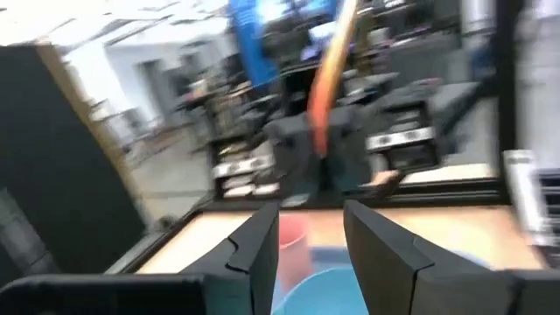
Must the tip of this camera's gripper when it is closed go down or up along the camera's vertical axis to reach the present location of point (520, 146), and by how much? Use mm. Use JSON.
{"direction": "up", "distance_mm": 42}

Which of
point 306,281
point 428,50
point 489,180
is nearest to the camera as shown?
point 306,281

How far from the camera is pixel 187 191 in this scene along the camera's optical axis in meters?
3.602

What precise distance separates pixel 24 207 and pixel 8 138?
0.448 metres

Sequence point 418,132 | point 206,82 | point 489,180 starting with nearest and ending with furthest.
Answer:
point 418,132 < point 489,180 < point 206,82

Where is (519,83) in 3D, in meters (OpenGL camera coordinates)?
(0.361, 0.118, -0.427)

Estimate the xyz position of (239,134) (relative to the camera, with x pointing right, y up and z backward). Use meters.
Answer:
(-0.037, 0.023, -0.243)

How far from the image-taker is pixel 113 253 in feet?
7.621

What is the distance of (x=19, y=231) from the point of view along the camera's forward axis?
1.780 metres

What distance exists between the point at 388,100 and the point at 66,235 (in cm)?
249.8

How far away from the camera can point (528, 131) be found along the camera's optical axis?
17.53 inches

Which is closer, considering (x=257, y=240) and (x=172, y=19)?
(x=257, y=240)

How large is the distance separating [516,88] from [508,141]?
0.289ft

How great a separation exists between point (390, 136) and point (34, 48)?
2.596 metres

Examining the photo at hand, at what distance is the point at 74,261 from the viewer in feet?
6.719

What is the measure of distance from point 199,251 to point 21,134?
1954mm

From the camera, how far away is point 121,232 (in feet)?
7.896

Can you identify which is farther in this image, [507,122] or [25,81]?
[25,81]

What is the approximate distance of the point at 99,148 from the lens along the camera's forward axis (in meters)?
2.278

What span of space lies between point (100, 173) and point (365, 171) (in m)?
2.580

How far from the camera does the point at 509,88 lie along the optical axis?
0.435m

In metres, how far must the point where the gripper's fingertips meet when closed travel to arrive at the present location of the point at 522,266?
0.441

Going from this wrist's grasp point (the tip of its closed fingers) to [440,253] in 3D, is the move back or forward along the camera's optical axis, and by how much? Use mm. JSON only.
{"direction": "back", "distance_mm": 45}

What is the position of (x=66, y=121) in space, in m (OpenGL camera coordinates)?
(-1.591, 0.292, -2.072)

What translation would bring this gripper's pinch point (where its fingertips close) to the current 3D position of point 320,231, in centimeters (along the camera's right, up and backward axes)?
(7.0, -12.8, -47.8)

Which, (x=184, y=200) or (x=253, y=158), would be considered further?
(x=184, y=200)

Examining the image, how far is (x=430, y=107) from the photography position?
0.221 m
